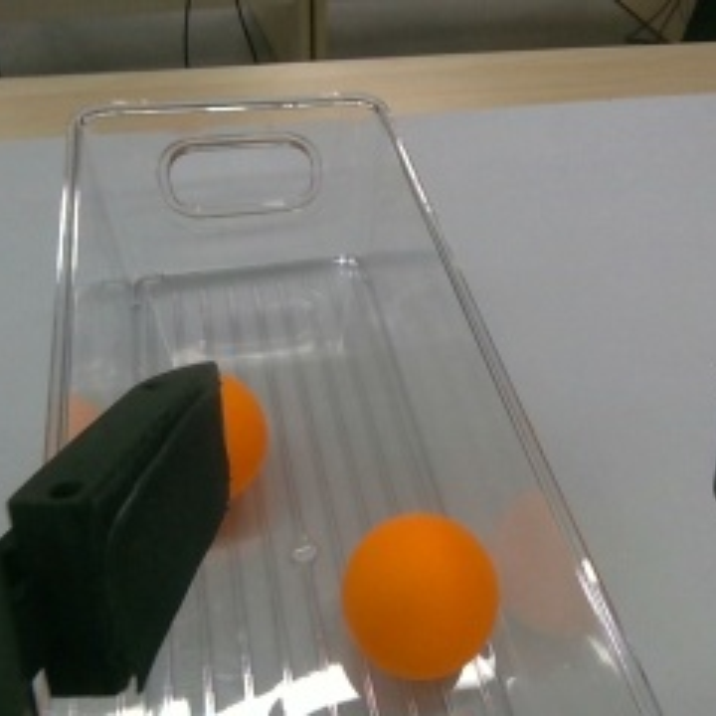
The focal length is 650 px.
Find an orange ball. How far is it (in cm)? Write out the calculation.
Location: (419, 580)
Edges: (419, 514), (419, 678)
Apparent size = 678 - 514 = 164 px
Physical size ≈ 4.0 cm
Distance from the camera = focal length × physical size / apparent size = 650 × 4.0 / 164 = 15.9 cm
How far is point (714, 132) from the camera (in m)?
0.375
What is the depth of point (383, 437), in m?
0.226
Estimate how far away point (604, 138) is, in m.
0.358
